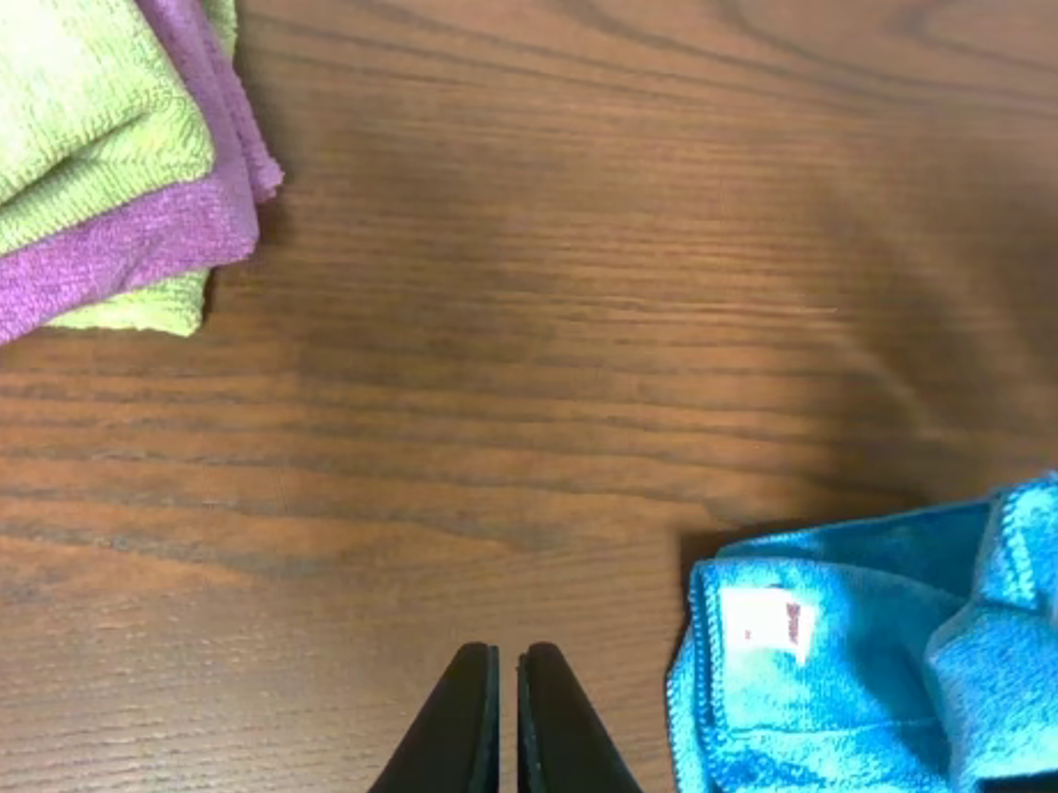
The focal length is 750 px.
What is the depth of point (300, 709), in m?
0.236
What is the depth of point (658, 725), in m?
0.263
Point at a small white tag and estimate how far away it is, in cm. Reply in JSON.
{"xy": [769, 621], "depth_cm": 25.2}
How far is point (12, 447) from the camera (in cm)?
23.4
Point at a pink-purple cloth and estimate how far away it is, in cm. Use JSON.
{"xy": [182, 231], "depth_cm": 20.4}
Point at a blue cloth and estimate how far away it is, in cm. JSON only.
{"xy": [893, 674], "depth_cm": 25.1}
